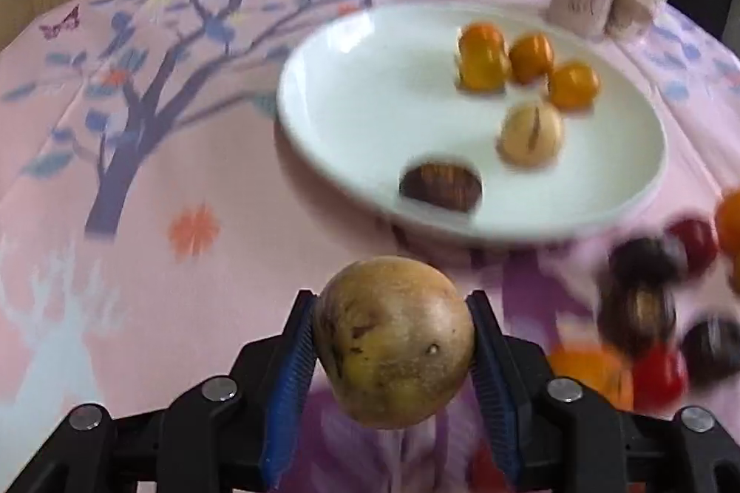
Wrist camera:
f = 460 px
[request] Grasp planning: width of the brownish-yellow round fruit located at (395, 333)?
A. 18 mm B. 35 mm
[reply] B
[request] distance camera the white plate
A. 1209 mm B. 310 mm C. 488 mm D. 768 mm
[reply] B
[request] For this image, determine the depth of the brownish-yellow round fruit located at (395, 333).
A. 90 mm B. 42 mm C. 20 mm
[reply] A
